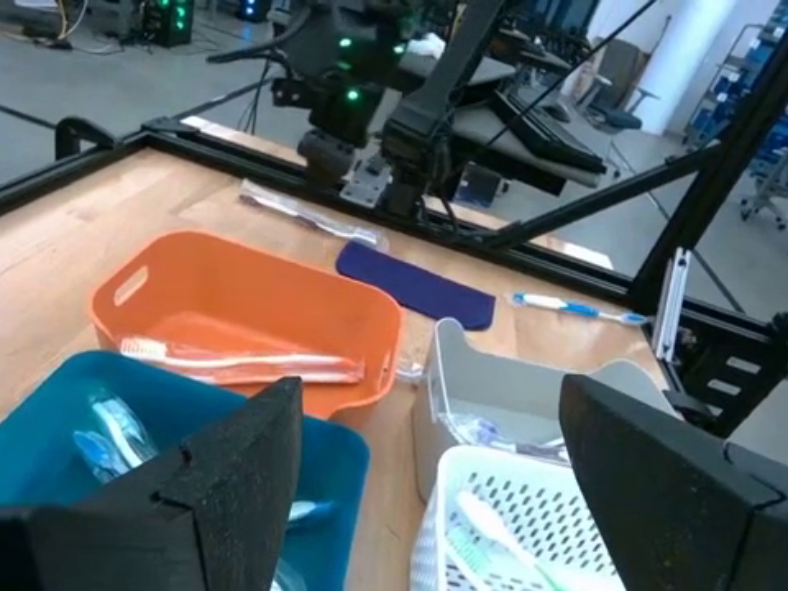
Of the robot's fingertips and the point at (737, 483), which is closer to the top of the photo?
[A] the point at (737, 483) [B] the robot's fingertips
B
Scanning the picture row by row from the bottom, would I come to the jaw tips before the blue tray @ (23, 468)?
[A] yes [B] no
B
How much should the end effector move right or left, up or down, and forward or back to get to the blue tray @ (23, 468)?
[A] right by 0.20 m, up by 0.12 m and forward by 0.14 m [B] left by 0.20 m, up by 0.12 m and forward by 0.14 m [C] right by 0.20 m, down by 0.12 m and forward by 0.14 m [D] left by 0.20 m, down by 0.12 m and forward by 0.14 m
D
